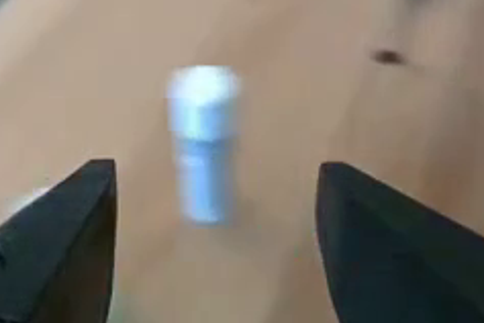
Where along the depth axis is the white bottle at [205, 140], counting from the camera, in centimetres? approx. 22.5 cm
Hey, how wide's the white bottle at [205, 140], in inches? approx. 0.8 in
